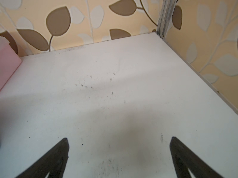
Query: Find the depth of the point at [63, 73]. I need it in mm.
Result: 330 millimeters.
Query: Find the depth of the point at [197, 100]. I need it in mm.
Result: 248 millimeters.
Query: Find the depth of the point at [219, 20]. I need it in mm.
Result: 259 millimeters.
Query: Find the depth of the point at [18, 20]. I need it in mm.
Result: 337 millimeters.
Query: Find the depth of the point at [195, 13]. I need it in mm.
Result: 314 millimeters.
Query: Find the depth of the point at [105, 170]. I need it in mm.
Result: 171 millimeters.
